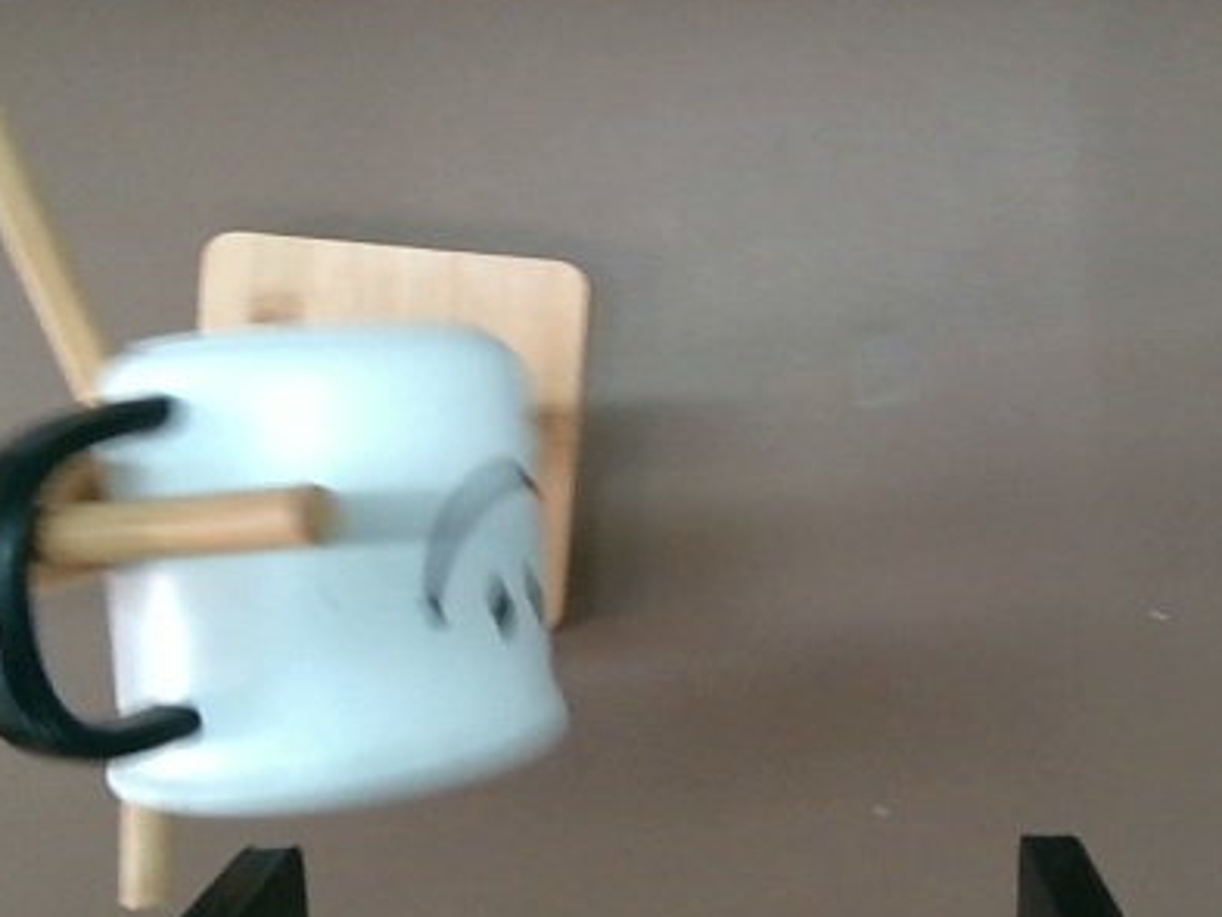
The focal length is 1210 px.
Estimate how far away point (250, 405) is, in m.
0.222
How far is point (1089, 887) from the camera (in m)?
0.134
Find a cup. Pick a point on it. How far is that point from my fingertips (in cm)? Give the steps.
Where the fingertips would meet: pixel (670, 870), depth ≈ 16.4 cm
Cup: pixel (368, 666), depth ≈ 22.7 cm
Forward = object depth − fingertip depth = 22.7 − 16.4 = 6.3 cm
Right of the fingertips ≈ -6.1 cm
Down from the fingertips ≈ -1.5 cm
Distance = √(forward² + right² + down²) = √(6.3² + (-6.1)² + (-1.5)²) = 8.9 cm
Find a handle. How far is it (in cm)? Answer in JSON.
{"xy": [1, 663], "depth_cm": 19.5}
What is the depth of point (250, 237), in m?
0.506
